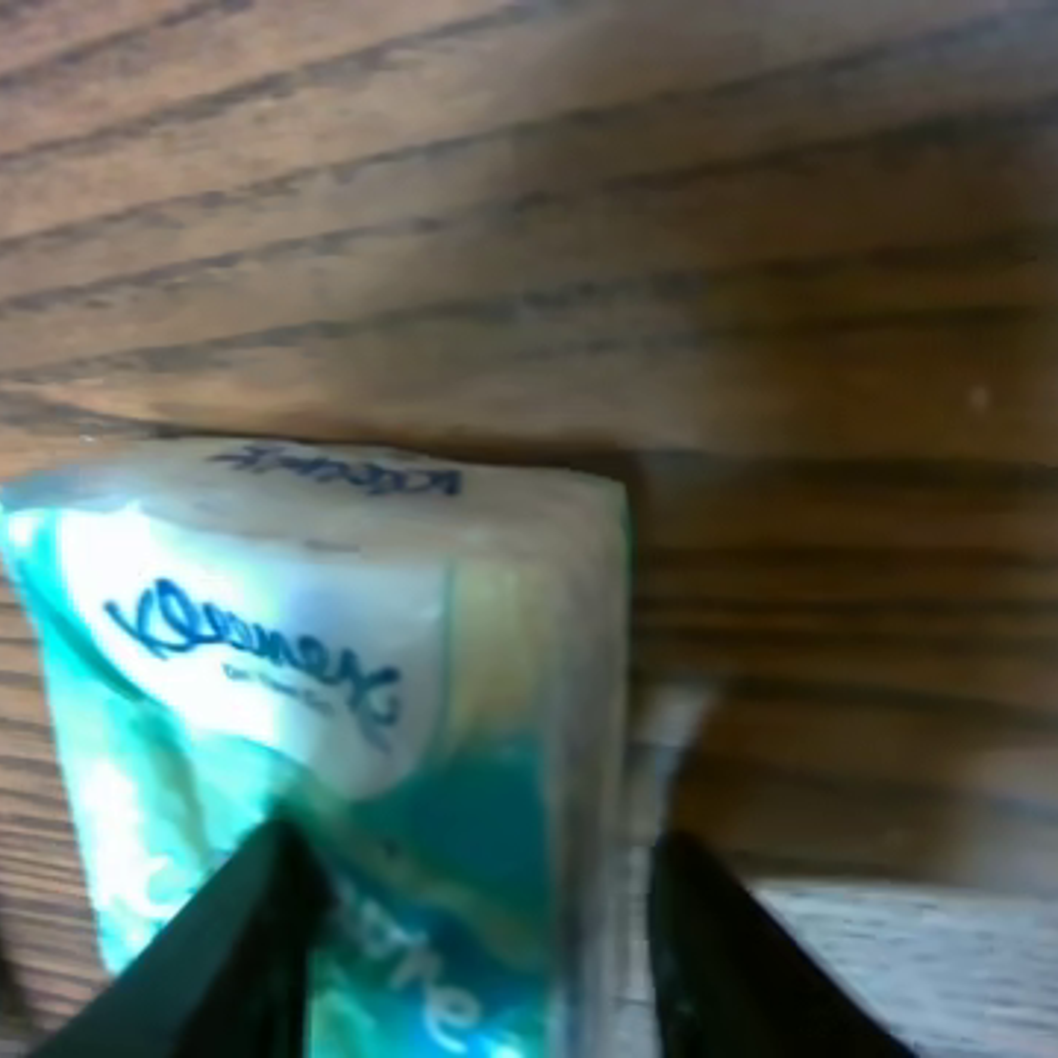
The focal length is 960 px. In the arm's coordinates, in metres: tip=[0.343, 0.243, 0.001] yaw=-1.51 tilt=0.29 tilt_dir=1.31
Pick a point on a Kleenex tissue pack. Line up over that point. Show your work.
Kleenex tissue pack: at (327, 615)
Where the gripper would land: (504, 874)
Error right in the picture ≈ -0.011 m
Error up in the picture ≈ 0.033 m
Picture right, in the arm's axes = (cos(yaw), sin(yaw)) = (cos(-1.51), sin(-1.51)) = (0.061, -0.998)
Picture up, in the arm's axes = (-sin(yaw), cos(yaw)) = (0.998, 0.061)
Move = error right × picture right + error up × picture up = -0.011 × (0.061, -0.998) + 0.033 × (0.998, 0.061) = (0.032, 0.013) m
Target = tip + move = (0.343, 0.243) + (0.032, 0.013) = (0.375, 0.256) m
Distance to move = √(0.032² + 0.013²) = 0.035 m
Lined up before the move (within 0.02 m)? 0.035 ≥ 0.02, so no
